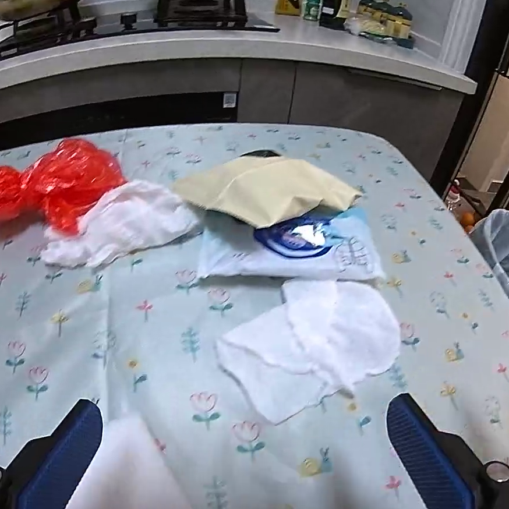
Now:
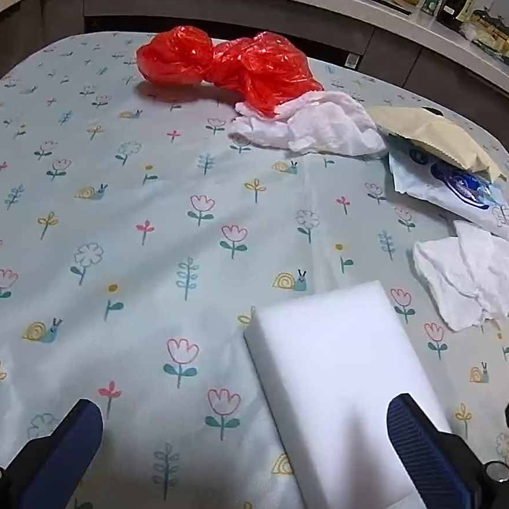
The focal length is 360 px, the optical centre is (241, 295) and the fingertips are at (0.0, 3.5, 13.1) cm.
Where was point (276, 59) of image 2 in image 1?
[67, 173]
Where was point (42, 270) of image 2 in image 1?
out of view
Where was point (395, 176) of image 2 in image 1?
[204, 255]
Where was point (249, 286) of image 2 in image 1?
[47, 427]
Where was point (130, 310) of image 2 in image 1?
out of view
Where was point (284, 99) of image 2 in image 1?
[86, 209]
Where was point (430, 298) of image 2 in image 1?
[242, 392]
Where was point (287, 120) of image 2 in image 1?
[85, 234]
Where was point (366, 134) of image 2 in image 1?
[174, 215]
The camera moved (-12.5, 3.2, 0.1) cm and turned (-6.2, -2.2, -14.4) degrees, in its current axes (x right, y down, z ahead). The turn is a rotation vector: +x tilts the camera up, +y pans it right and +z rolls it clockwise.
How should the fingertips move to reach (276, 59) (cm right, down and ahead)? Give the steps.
Match in image 1: (67, 173)
Lens distortion: too large to triangulate
Depth ~ 24.1 cm
Right of the camera ~ 2.7 cm
Down from the camera ~ -18.7 cm
From the fingertips = (right, down, depth) - fingertips = (2.7, -18.7, 24.1) - (0.0, 3.5, 13.1) = (2.7, -22.2, 11.0) cm
Between the fingers? no
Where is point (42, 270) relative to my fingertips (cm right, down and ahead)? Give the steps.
Match in image 1: out of view, so can't triangulate
Depth ~ 17.5 cm
Right of the camera ~ -10.9 cm
Down from the camera ~ -1.3 cm
From the fingertips = (right, down, depth) - fingertips = (-10.9, -1.3, 17.5) - (0.0, 3.5, 13.1) = (-10.9, -4.8, 4.4) cm
Between the fingers? no
